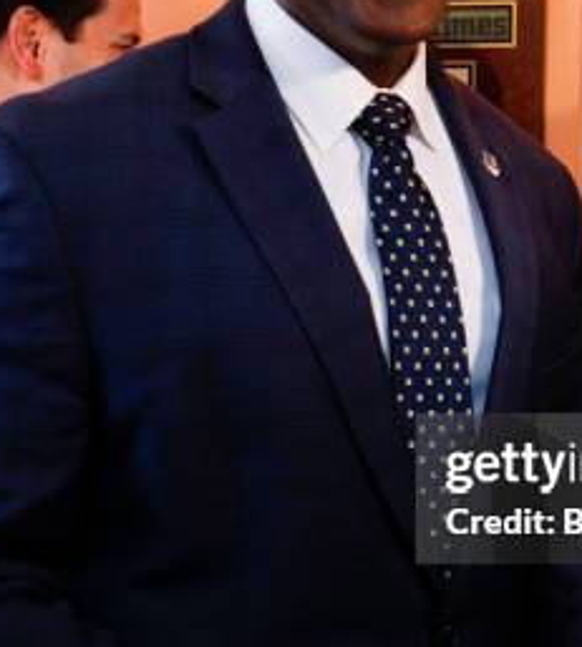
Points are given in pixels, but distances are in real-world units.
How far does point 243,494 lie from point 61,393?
0.15 metres

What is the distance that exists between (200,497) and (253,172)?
0.25 metres

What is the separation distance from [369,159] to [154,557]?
39 cm

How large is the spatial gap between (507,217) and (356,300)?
0.87 ft

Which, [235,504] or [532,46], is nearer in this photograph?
[235,504]

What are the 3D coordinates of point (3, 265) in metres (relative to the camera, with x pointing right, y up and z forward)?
(-0.20, 0.04, 1.01)

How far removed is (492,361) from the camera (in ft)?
4.01

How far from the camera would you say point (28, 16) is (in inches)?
88.5

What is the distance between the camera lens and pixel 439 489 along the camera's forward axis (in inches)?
44.6

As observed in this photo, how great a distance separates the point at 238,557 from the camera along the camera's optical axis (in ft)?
3.51

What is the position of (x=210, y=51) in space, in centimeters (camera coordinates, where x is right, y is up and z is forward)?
(-7, 23, 119)

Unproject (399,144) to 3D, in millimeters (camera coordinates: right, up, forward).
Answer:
(94, 156, 1243)

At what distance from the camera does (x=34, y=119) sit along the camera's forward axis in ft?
3.49

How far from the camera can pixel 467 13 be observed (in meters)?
3.34

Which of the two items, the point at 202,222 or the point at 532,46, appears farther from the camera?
the point at 532,46

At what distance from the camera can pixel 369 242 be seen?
119 cm

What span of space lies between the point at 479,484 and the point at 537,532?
197 millimetres

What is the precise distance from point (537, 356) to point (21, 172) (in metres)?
0.52

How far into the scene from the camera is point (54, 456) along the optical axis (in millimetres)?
1016

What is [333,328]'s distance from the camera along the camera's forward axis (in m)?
1.09

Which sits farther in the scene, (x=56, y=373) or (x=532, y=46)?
(x=532, y=46)
